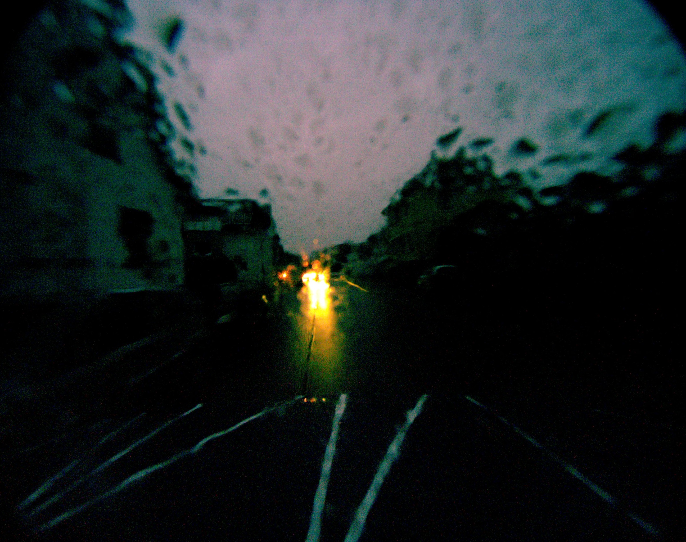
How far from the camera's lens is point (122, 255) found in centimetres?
651

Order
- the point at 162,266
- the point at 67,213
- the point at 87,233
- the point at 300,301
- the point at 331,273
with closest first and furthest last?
1. the point at 67,213
2. the point at 87,233
3. the point at 162,266
4. the point at 300,301
5. the point at 331,273

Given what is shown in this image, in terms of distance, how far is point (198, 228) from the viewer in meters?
23.9

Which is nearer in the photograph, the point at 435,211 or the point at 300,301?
the point at 300,301

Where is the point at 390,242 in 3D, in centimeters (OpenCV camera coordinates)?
(508, -340, 2657)

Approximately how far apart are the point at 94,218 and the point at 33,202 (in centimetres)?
121

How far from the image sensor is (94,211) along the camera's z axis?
5728 mm

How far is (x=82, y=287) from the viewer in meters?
5.36

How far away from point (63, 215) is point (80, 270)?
118 cm

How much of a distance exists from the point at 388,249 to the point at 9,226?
2609 centimetres

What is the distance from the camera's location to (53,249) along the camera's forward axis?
15.8ft

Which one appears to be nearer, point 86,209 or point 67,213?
point 67,213

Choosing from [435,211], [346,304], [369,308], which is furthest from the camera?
[435,211]

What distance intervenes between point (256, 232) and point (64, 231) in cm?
2124

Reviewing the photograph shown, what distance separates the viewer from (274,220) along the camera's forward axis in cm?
3199

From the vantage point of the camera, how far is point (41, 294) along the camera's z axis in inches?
180

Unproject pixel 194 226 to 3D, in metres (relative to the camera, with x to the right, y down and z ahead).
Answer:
(-15.23, -4.82, 24.40)

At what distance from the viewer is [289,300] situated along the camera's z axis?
15.8 meters

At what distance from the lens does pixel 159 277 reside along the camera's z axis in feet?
26.2

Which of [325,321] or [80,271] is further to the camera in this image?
[325,321]

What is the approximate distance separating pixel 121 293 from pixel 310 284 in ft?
87.5

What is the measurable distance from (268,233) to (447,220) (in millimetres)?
19271

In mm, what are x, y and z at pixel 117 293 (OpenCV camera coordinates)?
(-5929, 517, 6303)
